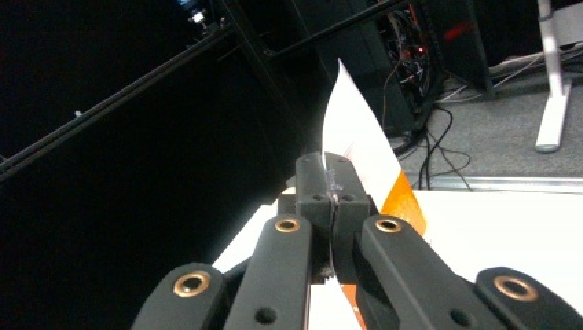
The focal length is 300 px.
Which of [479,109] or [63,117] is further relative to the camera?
[479,109]

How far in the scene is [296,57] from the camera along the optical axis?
4.935 feet

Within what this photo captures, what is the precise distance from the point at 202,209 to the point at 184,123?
0.365m

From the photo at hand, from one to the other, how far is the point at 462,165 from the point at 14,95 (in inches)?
64.79

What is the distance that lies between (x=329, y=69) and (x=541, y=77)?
3.462 ft

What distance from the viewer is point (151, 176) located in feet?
3.668

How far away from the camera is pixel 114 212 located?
1.032 metres

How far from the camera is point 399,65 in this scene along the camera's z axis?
1.605 m

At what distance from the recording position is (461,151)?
53.80 inches

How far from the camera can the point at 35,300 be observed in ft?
2.923

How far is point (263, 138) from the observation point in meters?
1.491

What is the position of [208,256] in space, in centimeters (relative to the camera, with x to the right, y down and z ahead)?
(-34.9, 38.8, 126.0)

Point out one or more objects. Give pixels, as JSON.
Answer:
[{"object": "white-and-orange pouch", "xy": [358, 147]}]

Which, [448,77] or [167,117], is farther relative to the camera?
[448,77]

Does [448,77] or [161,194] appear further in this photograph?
[448,77]

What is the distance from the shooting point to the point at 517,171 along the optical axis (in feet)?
3.683

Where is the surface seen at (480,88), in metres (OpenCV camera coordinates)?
(1.002, -0.402, 1.569)

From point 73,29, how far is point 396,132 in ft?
4.939
